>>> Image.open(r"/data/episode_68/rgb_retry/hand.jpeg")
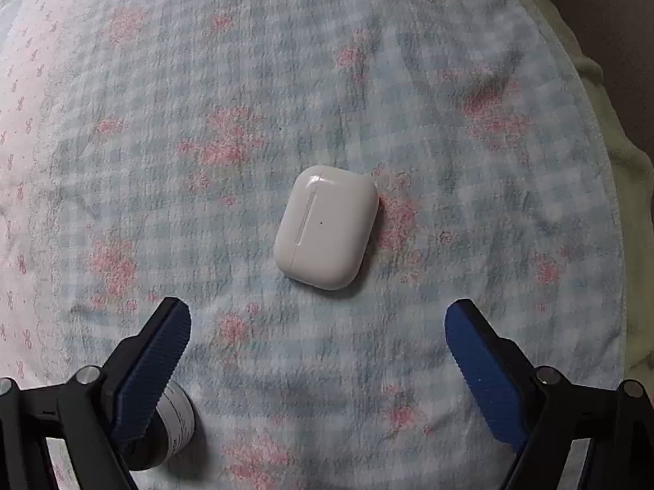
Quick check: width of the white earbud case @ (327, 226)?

0.044 m.

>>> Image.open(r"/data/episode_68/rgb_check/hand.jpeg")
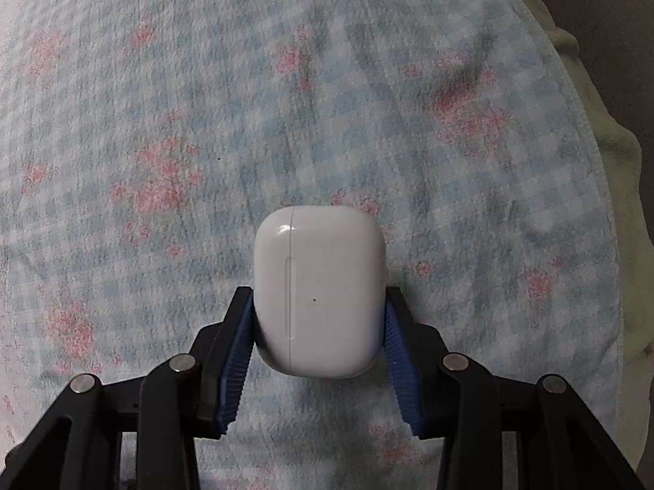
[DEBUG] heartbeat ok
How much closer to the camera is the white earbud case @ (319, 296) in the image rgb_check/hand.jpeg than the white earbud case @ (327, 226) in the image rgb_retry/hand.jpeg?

0.059 m.

